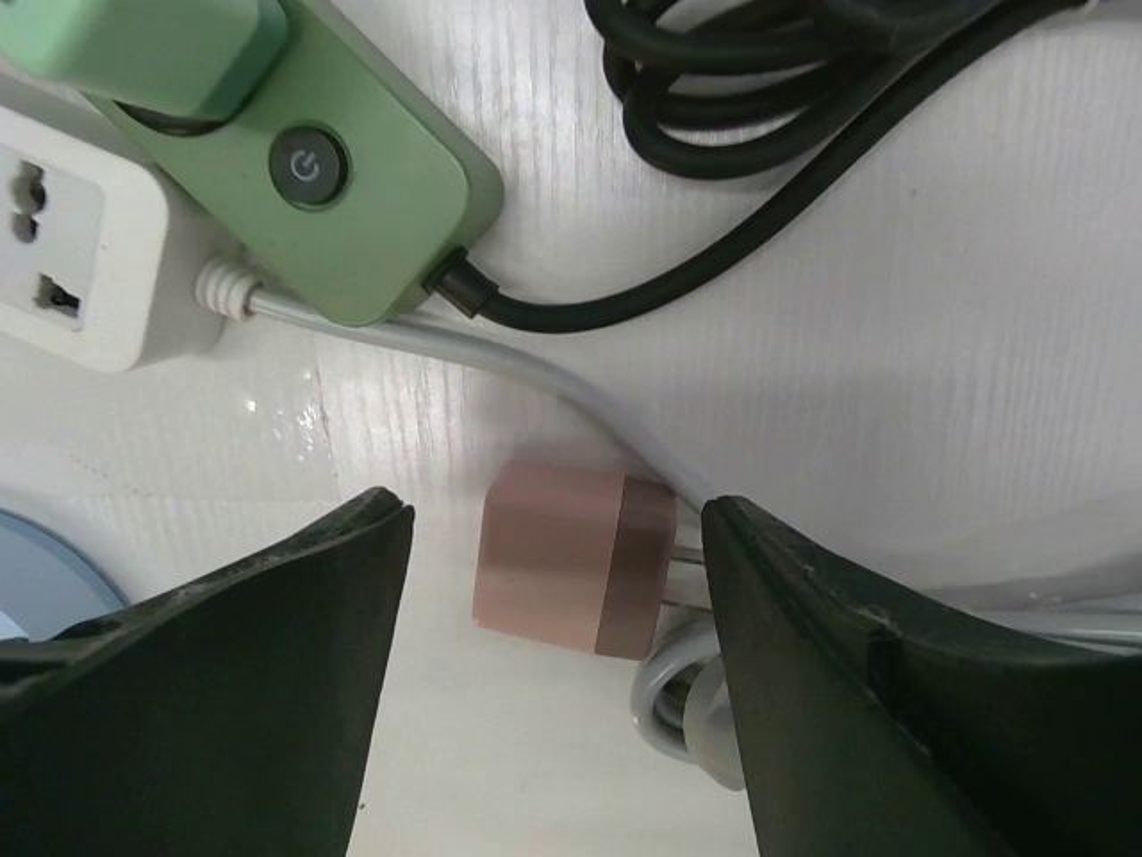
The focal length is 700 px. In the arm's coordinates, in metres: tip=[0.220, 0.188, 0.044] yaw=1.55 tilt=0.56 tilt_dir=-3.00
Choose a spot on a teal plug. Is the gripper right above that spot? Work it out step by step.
Teal plug: at (191, 58)
Spot straight below the gripper: (564, 477)
Offset right in the picture ≈ -0.057 m
Offset up in the picture ≈ 0.085 m
Picture right, in the arm's axes = (cos(yaw), sin(yaw)) = (cos(1.55), sin(1.55)) = (0.021, 1.000)
Picture up, in the arm's axes = (-sin(yaw), cos(yaw)) = (-1.000, 0.021)
Move = offset right × picture right + offset up × picture up = -0.057 × (0.021, 1.000) + 0.085 × (-1.000, 0.021) = (-0.086, -0.055) m
Goal = tip + move = (0.220, 0.188) + (-0.086, -0.055) = (0.134, 0.133) m
Distance to move = √((-0.086)² + (-0.055)²) = 0.102 m
Lined up (within 0.02 m)? 0.102 ≥ 0.02, so no
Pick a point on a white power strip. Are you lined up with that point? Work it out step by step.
White power strip: at (104, 245)
Spot straight below the gripper: (564, 477)
Offset right in the picture ≈ -0.097 m
Offset up in the picture ≈ 0.054 m
Picture right, in the arm's axes = (cos(yaw), sin(yaw)) = (cos(1.55), sin(1.55)) = (0.021, 1.000)
Picture up, in the arm's axes = (-sin(yaw), cos(yaw)) = (-1.000, 0.021)
Move = offset right × picture right + offset up × picture up = -0.097 × (0.021, 1.000) + 0.054 × (-1.000, 0.021) = (-0.056, -0.096) m
Goal = tip + move = (0.220, 0.188) + (-0.056, -0.096) = (0.164, 0.092) m
Distance to move = √((-0.056)² + (-0.096)²) = 0.111 m
Lined up (within 0.02 m)? 0.111 ≥ 0.02, so no
